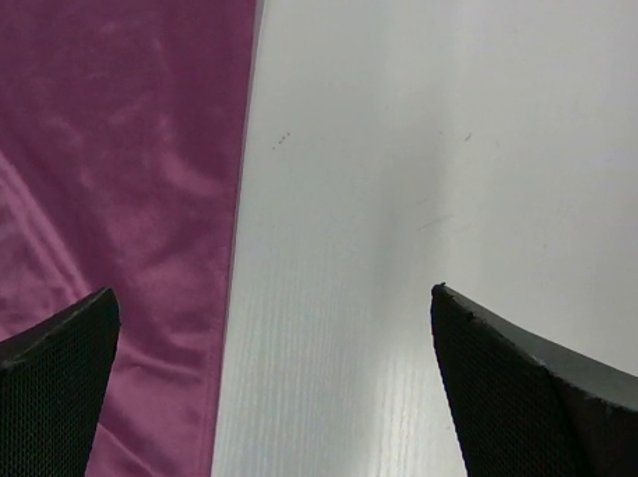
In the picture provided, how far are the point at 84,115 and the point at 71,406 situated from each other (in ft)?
0.837

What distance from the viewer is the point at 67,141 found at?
1.056 feet

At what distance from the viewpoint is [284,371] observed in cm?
30.9

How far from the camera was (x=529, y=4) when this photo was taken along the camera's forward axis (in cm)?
31.2

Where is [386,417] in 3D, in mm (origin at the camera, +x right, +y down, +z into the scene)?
(36, 98, 305)

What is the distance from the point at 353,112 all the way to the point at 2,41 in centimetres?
22.8

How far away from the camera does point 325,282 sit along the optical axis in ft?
1.017

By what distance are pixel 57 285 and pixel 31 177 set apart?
0.069m

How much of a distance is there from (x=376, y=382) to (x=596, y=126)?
0.186 m

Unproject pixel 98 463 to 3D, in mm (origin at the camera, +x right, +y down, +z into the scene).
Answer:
(-128, 131, 311)

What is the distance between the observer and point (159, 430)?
12.23 inches

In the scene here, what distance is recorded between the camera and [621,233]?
0.303 m

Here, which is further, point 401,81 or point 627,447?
point 401,81

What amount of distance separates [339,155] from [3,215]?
0.209 metres

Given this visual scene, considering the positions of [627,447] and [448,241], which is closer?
[627,447]

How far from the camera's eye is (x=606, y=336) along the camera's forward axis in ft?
0.989

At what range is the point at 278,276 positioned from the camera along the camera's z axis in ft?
1.022

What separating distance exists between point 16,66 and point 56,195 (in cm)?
8.9

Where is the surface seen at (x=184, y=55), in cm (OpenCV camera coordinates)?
(-8.1, -11.1, 32.1)

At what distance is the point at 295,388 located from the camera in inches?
12.12
